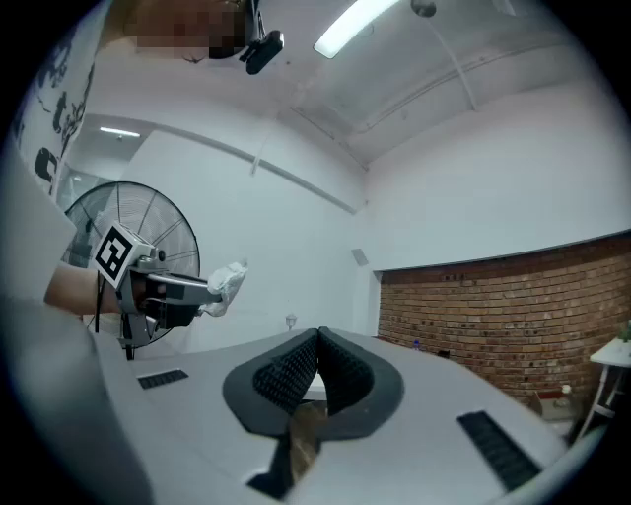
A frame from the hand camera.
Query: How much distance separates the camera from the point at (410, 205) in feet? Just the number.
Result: 5
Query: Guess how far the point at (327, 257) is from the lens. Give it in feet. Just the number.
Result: 6
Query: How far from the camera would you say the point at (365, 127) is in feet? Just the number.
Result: 6
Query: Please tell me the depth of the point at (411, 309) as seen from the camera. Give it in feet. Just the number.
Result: 5
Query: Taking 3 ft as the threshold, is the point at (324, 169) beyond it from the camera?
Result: yes
